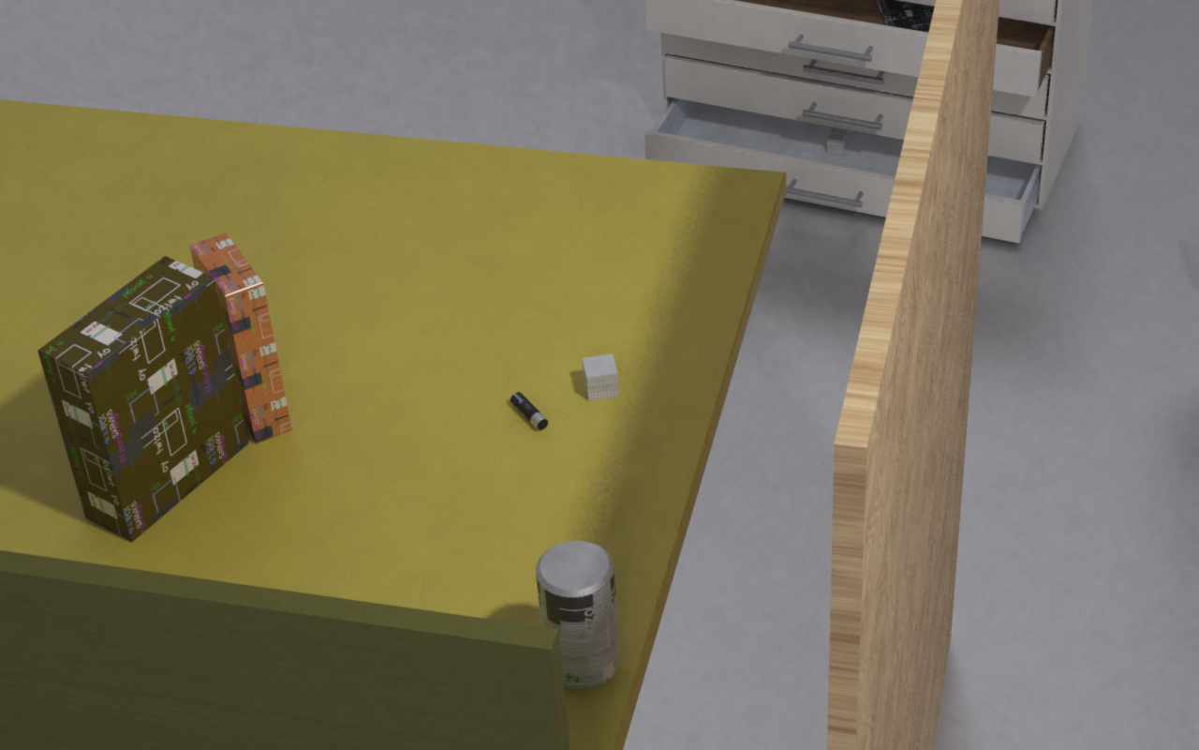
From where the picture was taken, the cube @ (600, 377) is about 2.14 m away.
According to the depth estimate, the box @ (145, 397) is 1.98 m from the camera.
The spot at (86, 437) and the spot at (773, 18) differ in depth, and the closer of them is the spot at (86, 437).
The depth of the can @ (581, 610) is 1.81 m.
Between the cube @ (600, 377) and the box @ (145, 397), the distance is 0.45 m.
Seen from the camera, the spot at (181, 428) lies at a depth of 2.04 m.
